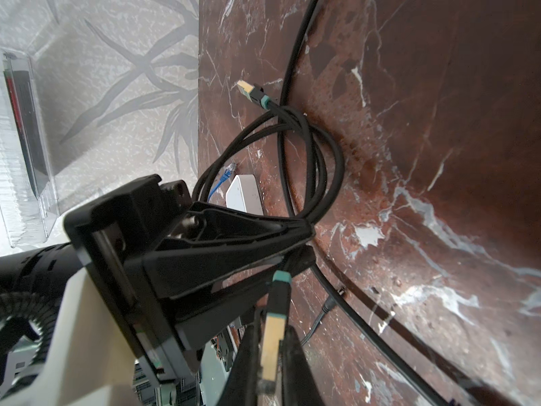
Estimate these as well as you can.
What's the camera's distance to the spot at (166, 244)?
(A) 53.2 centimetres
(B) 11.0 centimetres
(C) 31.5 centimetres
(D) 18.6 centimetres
B
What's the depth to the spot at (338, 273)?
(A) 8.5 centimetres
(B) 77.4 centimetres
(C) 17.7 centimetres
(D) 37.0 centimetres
C
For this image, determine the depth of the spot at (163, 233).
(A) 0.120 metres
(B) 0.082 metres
A
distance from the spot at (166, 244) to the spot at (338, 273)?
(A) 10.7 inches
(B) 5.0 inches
B
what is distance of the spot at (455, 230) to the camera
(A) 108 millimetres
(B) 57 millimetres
A
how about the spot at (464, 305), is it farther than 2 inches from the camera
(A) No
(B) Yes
B
